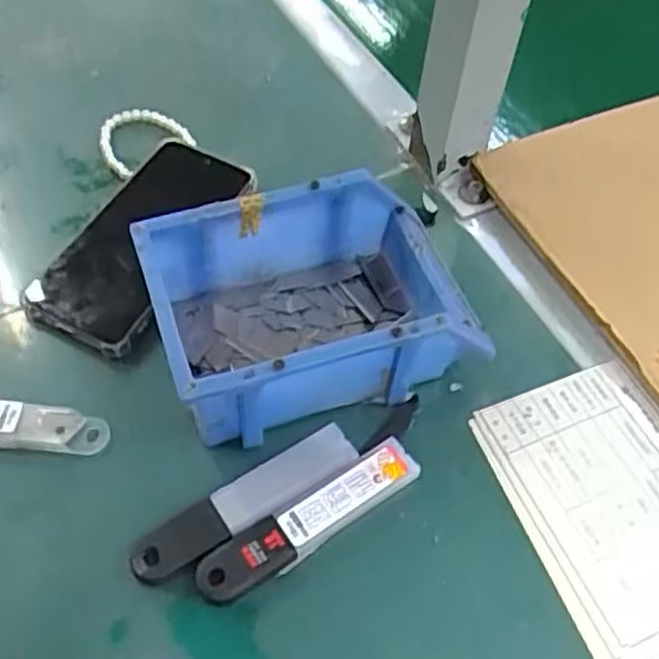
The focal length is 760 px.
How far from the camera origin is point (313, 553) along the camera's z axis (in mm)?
394

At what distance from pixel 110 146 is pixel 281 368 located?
27.2cm

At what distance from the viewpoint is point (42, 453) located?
0.416m

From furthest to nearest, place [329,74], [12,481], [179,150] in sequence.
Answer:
[329,74], [179,150], [12,481]

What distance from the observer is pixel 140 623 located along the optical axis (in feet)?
1.224

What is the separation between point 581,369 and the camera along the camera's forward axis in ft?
1.528

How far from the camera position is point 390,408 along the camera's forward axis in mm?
444

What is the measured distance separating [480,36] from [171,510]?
32.1cm

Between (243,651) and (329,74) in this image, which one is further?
(329,74)

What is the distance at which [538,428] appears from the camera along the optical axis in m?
0.445

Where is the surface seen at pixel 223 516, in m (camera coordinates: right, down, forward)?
(-0.054, 0.096, 0.393)

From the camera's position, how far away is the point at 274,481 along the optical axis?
1.329 feet

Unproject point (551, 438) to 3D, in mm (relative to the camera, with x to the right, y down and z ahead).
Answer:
(126, 62, 441)

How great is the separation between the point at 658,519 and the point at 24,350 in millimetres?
373

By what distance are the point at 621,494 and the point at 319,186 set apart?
0.238 metres

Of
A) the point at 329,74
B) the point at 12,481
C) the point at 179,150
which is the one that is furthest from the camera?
the point at 329,74

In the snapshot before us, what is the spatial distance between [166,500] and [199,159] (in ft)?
0.795

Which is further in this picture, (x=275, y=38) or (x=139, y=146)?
(x=275, y=38)

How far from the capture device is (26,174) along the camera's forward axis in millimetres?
547

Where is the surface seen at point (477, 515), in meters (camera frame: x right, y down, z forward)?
(0.079, 0.100, 0.414)

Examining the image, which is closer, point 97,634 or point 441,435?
point 97,634

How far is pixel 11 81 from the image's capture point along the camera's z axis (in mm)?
595

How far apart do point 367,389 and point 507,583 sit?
0.123 m
